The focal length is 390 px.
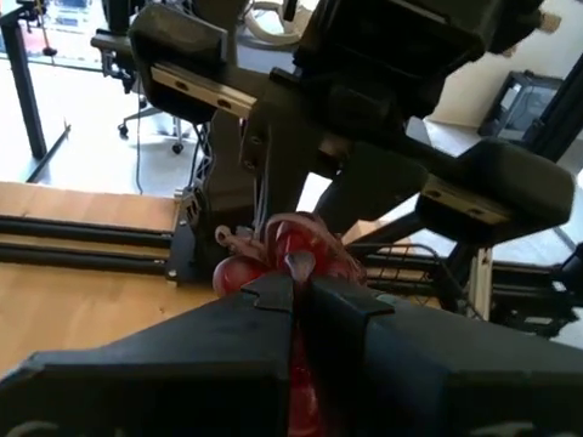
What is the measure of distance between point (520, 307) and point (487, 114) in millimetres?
3413

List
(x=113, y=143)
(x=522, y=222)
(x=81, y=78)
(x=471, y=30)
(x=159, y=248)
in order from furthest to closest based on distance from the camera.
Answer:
(x=81, y=78) > (x=113, y=143) > (x=159, y=248) > (x=522, y=222) > (x=471, y=30)

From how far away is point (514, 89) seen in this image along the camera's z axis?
10.979ft

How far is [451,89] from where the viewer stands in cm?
344.6

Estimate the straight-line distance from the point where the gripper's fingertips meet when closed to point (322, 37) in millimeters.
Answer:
105

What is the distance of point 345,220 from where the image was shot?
184mm

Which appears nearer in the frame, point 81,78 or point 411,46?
point 411,46

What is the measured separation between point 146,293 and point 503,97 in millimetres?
3717

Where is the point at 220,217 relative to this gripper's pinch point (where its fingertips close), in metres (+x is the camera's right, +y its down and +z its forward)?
(-0.093, -0.021, 0.385)

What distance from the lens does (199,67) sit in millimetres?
176

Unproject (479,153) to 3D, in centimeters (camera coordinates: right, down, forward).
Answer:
(8.7, -3.0, 19.0)

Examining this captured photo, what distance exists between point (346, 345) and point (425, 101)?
0.459ft

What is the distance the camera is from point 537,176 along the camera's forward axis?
18.5cm

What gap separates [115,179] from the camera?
80.33 inches

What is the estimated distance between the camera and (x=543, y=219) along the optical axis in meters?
0.182

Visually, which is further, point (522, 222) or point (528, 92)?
point (528, 92)

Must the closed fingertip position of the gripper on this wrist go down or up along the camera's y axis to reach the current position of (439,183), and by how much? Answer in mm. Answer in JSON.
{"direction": "up", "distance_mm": 37}

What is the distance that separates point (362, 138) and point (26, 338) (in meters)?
0.467

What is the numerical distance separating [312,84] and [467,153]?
0.082m

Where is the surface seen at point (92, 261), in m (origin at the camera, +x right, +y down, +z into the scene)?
(-0.279, 0.060, 0.531)

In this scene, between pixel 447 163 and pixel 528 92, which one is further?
pixel 528 92

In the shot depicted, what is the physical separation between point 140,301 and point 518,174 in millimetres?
468

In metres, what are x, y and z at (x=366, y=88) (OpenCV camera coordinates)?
(0.032, -0.056, 0.171)

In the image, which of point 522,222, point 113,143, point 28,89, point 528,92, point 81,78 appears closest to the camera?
point 522,222

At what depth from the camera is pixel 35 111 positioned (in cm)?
192.1

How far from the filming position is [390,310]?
6.6 centimetres

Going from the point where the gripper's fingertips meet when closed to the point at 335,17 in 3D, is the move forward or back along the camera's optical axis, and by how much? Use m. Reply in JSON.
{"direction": "forward", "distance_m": 0.039}
